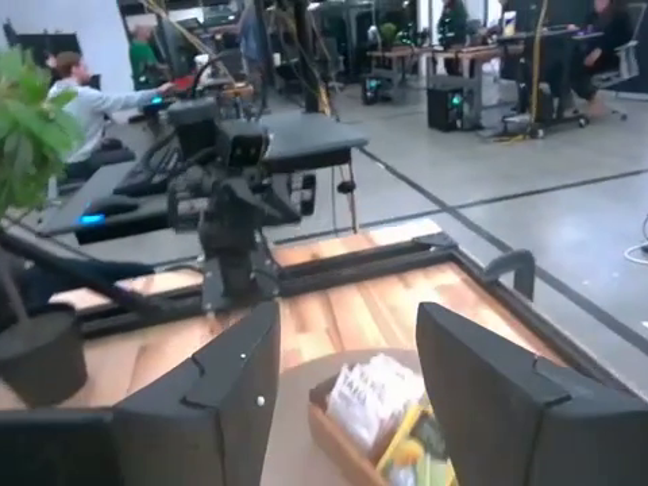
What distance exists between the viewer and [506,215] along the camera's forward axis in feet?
9.62

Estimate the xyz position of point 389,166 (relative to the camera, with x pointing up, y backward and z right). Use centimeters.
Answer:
(72.9, -421.8, 62.2)

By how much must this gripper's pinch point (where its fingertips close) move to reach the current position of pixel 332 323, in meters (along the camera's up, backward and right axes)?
(-0.098, -0.532, 0.004)

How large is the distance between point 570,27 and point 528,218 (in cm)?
262.3

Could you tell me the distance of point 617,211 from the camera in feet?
9.09

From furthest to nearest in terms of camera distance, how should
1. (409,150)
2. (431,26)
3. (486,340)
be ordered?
(431,26) → (409,150) → (486,340)

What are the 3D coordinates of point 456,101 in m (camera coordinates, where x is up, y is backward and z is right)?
(1.562, -4.890, 1.470)

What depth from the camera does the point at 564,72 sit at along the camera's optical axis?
4.39 meters

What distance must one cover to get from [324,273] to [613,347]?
152.4cm

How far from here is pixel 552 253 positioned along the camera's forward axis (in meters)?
2.41

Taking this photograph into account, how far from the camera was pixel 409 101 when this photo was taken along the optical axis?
5.83 metres

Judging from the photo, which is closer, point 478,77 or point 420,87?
point 478,77

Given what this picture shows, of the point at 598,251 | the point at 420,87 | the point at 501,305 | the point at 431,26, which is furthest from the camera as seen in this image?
the point at 420,87

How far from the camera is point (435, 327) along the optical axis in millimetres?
93

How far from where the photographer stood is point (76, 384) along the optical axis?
560mm

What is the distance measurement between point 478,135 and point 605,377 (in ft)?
15.69

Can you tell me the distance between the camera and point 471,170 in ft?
12.40

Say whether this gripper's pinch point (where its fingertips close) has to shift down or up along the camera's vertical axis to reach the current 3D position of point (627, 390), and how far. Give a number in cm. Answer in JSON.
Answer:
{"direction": "down", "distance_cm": 13.2}

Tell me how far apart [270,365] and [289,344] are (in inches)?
20.94

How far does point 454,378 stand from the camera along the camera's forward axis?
86 millimetres

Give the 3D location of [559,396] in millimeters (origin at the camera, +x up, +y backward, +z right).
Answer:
(-22, -62, 33)

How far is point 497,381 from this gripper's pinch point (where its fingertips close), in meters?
0.04

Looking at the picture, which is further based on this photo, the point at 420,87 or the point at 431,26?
the point at 420,87

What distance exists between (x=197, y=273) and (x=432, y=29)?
16.517ft

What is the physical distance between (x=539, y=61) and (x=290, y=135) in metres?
4.17

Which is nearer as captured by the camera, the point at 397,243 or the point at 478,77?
the point at 397,243

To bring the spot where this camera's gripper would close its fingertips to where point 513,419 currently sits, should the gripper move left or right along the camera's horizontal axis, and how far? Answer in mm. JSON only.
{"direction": "right", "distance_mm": 21}
